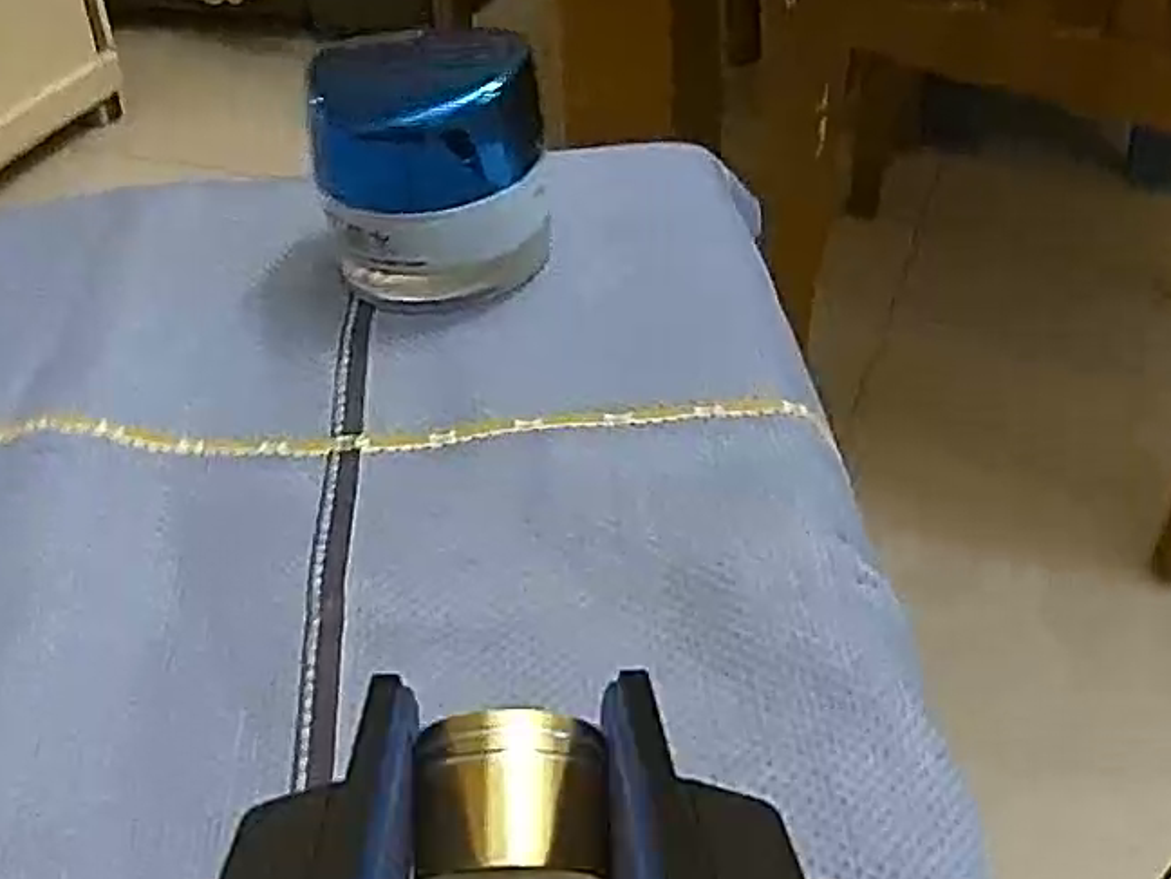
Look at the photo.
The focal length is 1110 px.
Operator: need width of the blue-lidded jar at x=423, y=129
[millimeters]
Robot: I'd say 59 mm.
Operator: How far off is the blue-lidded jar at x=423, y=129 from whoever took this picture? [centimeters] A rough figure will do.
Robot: I'd estimate 26 cm.
